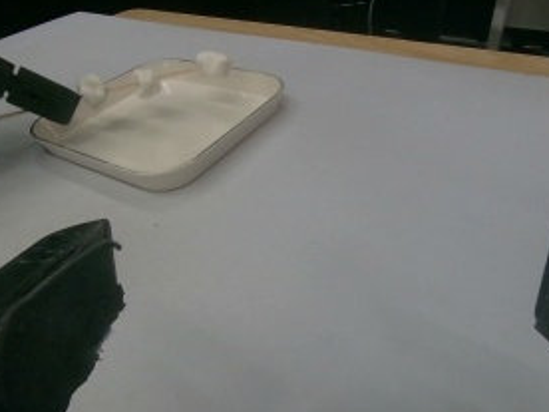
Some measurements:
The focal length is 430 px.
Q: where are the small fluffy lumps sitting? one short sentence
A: they're along the far side of the shallow tray.
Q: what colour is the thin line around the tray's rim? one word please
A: black
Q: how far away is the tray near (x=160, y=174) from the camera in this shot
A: 25.6 cm.
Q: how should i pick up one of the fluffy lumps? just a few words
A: pinch gently, don't squash it
